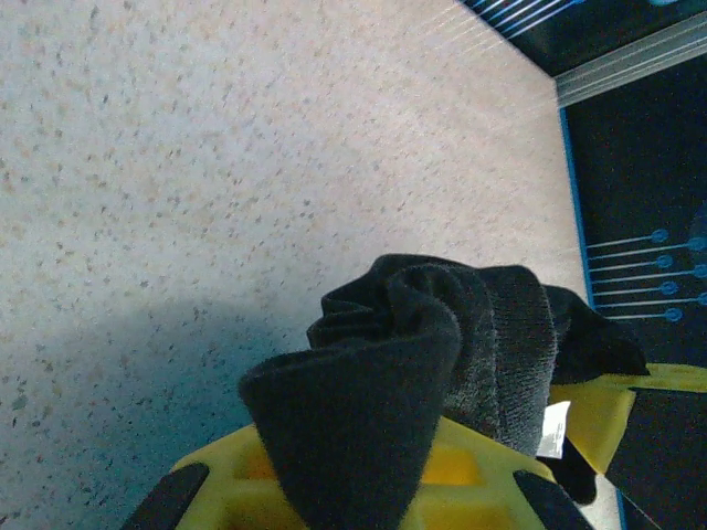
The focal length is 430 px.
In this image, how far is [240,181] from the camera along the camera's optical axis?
237 millimetres

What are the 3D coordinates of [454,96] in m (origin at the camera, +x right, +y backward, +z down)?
(0.100, -0.422, -0.165)

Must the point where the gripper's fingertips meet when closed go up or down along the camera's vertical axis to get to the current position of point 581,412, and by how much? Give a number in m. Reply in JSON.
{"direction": "down", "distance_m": 0.025}

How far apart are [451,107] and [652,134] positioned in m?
0.385

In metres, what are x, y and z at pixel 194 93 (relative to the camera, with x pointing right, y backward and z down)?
(-0.083, -0.225, -0.090)

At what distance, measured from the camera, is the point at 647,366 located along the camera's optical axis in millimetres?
188

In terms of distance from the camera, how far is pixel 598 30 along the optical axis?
1.847ft

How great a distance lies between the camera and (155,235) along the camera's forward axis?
0.656ft

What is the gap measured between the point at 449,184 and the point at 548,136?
0.294m

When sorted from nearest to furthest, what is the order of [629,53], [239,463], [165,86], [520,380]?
[239,463] < [520,380] < [165,86] < [629,53]

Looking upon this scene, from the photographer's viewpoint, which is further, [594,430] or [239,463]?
[594,430]

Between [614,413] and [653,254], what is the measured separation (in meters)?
0.554

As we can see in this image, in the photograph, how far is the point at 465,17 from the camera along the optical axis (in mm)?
466

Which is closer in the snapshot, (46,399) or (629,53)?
(46,399)

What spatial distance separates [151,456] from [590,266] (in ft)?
2.159

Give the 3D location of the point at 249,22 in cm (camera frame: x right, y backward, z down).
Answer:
(-6.3, -25.7, -14.6)

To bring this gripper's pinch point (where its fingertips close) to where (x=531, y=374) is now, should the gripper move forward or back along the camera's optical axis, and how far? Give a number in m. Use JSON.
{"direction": "forward", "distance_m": 0.026}

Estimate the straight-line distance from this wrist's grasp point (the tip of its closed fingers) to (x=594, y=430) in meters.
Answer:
0.120

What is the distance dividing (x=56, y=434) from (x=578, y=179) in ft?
2.372

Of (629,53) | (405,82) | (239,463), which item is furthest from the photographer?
(629,53)

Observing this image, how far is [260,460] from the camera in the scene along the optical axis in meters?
0.069

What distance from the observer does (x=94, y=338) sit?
0.580ft

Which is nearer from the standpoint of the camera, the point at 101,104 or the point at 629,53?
the point at 101,104

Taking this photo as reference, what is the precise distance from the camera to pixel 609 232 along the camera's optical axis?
2.103 ft

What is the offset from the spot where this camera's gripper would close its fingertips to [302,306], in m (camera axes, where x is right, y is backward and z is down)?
(-0.032, -0.161, -0.009)

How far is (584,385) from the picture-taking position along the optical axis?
171 millimetres

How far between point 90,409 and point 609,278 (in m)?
0.677
